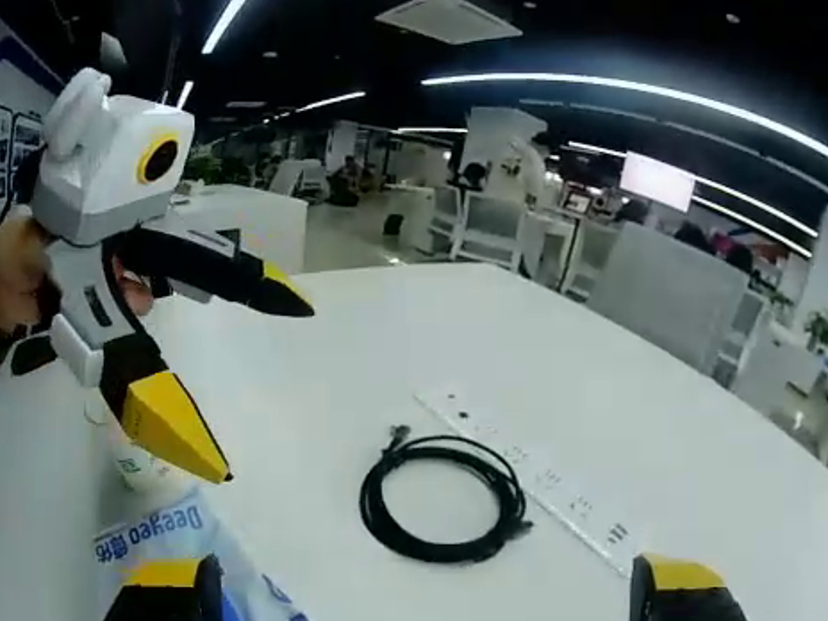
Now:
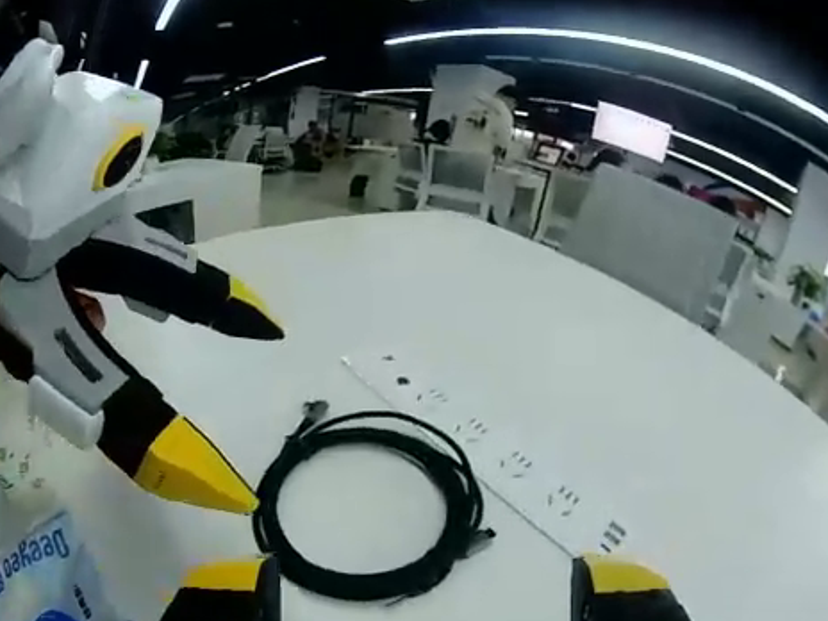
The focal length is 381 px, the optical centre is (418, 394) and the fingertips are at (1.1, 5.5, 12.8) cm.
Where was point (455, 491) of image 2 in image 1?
[506, 495]
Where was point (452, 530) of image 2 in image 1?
[503, 521]
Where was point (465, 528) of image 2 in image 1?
[512, 519]
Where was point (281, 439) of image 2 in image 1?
[376, 451]
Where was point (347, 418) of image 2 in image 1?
[425, 439]
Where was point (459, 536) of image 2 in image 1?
[508, 524]
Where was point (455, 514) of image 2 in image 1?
[506, 510]
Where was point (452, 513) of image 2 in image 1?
[503, 509]
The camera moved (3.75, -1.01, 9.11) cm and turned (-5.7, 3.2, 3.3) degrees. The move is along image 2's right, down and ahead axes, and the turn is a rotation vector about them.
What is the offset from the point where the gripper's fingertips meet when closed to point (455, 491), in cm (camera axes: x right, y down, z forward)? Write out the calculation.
In image 1: (506, 495)
Lens distortion: small
Corrected for the turn = (506, 495) rotated by (5.7, -3.2, -3.3) degrees = (487, 450)
Shift in y = 450 − 491 = -41 px
Pixels from centre = 450 − 394 = 56 px
Depth = (focal length × move down − pixels from centre × move ahead) ÷ shift = (381 × (-1.01) − 56 × 9.11) ÷ (-41) = (-384.81 − 510.16) ÷ (-41) = -894.97 ÷ (-41) = 21.8 cm
Right of the camera ≈ 2.2 cm
Down from the camera ≈ 5.7 cm
Offset = (right, down, depth) − fingertips = (2.2, 5.7, 21.8) − (1.1, 5.5, 12.8) = (1.1, 0.2, 9.0) cm
Would the fingertips close on that exact spot? no
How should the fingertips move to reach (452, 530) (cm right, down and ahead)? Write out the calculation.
In image 1: (503, 521)
Lens distortion: small
Corrected for the turn = (503, 521) rotated by (5.7, -3.2, -3.3) degrees = (485, 475)
Shift in y = 475 − 530 = -55 px
Pixels from centre = 475 − 394 = 81 px
Depth = (focal length × move down − pixels from centre × move ahead) ÷ shift = (381 × (-1.01) − 81 × 9.11) ÷ (-55) = (-384.81 − 737.91) ÷ (-55) = -1122.72 ÷ (-55) = 20.4 cm
Right of the camera ≈ 1.9 cm
Down from the camera ≈ 7.7 cm
Offset = (right, down, depth) − fingertips = (1.9, 7.7, 20.4) − (1.1, 5.5, 12.8) = (0.8, 2.2, 7.6) cm
Would the fingertips close on that exact spot? no
